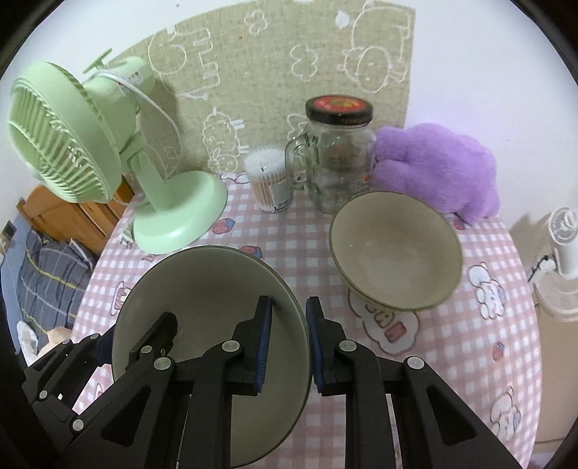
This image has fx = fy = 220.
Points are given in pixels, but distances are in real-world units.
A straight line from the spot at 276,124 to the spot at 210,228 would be 18 cm long.
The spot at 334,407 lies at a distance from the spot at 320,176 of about 24 cm.
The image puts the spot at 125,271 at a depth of 27 cm.
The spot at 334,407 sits 16 cm from the camera.
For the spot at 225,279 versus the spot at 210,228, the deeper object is the spot at 210,228.
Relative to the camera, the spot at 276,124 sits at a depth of 30 cm.
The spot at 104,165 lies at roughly 13 cm from the camera.
